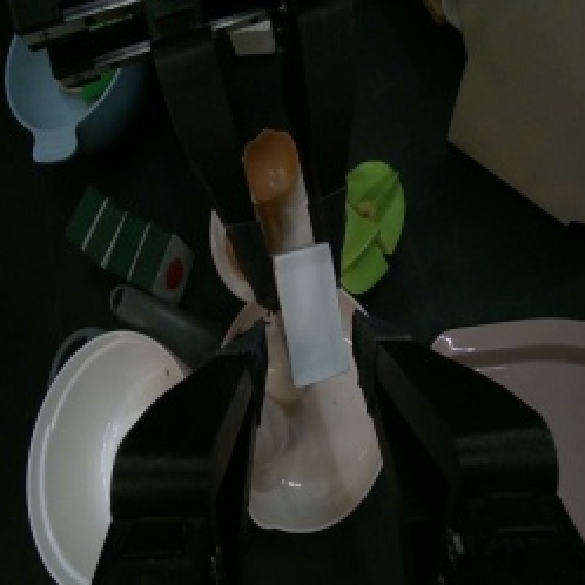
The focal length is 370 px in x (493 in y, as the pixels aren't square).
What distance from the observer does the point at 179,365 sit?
0.789 feet

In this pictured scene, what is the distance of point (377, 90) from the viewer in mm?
317

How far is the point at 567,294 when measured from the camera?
0.25 metres

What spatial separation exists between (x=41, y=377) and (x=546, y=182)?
16.02 inches

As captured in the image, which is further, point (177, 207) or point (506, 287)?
point (177, 207)

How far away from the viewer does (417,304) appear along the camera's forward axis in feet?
0.88

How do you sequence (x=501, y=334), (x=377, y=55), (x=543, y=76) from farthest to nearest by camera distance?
(x=377, y=55), (x=501, y=334), (x=543, y=76)

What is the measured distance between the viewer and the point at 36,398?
31.2cm

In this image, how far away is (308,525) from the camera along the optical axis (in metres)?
0.22

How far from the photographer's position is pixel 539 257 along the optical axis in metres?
0.26

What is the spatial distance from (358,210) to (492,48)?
3.95 inches

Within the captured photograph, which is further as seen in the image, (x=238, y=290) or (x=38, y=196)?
(x=38, y=196)

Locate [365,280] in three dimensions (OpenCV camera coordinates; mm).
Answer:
(49, -6, 248)

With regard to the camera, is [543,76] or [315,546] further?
[315,546]

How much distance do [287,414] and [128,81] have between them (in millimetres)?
248

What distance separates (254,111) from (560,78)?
23.4 centimetres

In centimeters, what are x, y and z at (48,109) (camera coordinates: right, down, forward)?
(-24.0, -13.5, 35.9)

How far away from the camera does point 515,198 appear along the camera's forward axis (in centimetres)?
27.2

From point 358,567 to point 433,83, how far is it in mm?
285

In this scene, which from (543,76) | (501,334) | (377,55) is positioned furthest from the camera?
(377,55)

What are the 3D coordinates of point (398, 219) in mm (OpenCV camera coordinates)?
(73, -38, 253)

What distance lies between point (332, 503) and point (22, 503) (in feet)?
0.82

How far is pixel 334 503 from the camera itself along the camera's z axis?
0.23 m
